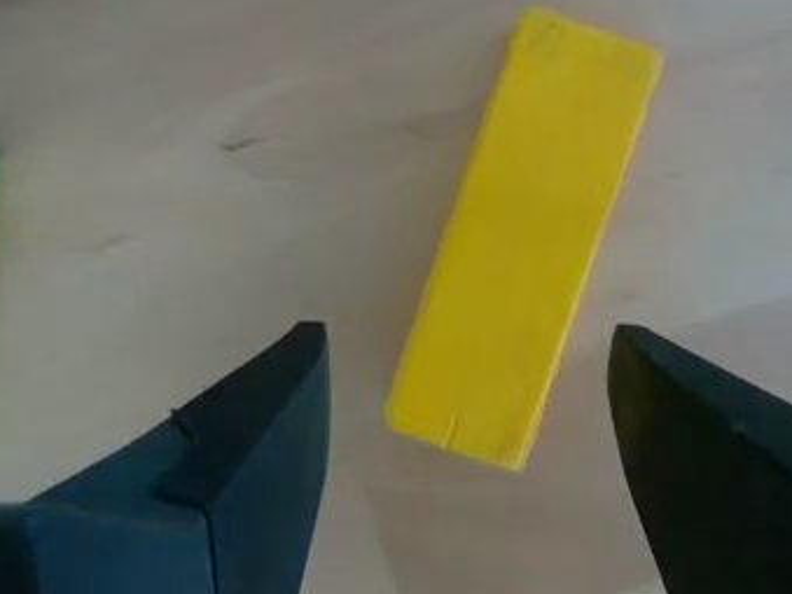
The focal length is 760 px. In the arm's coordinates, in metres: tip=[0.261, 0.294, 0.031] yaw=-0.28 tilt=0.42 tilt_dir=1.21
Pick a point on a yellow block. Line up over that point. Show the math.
Yellow block: pixel (526, 230)
Where the gripper would land: (456, 357)
Gap right in the picture ≈ 0.012 m
Gap up in the picture ≈ 0.021 m
Picture right, in the arm's axes = (cos(yaw), sin(yaw)) = (cos(-0.28), sin(-0.28)) = (0.961, -0.276)
Picture up, in the arm's axes = (-sin(yaw), cos(yaw)) = (0.276, 0.961)
Move = gap right × picture right + gap up × picture up = 0.012 × (0.961, -0.276) + 0.021 × (0.276, 0.961) = (0.017, 0.017) m
New position = tip + move = (0.261, 0.294) + (0.017, 0.017) = (0.278, 0.311) m
Length of the move = √(0.017² + 0.017²) = 0.024 m
Already lined up (within 0.02 m)? 0.024 ≥ 0.02, so no
